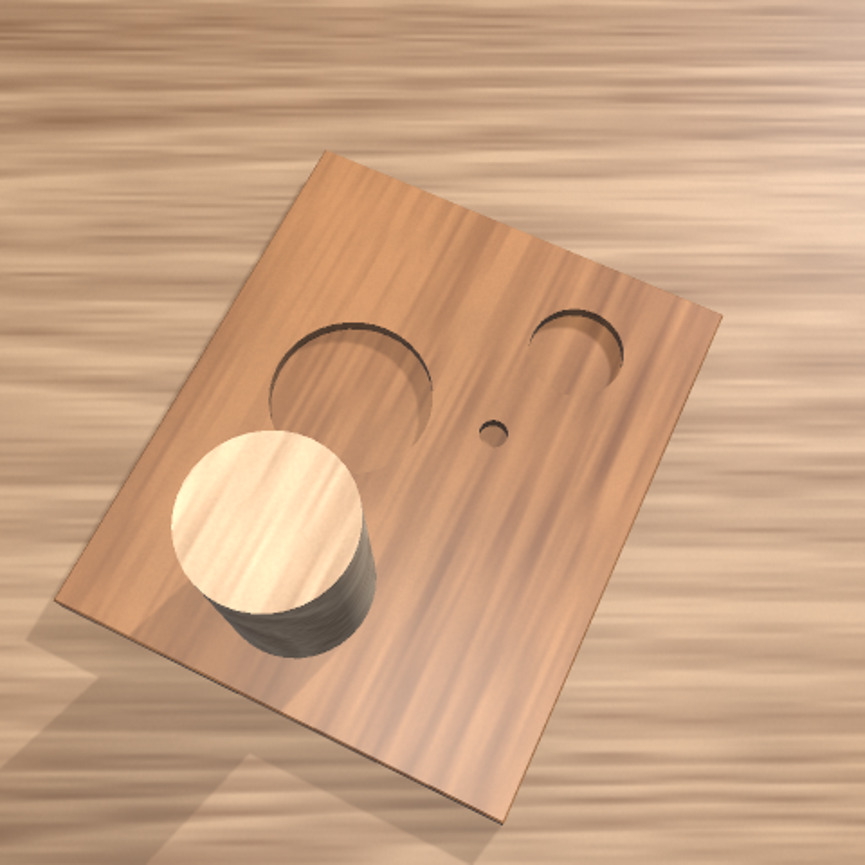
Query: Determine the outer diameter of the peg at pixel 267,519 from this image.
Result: 0.04 meters
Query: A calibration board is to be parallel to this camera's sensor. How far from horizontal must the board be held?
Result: 20°
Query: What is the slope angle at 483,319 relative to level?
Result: 0°
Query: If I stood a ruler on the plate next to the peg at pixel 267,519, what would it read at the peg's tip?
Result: 0.05 meters
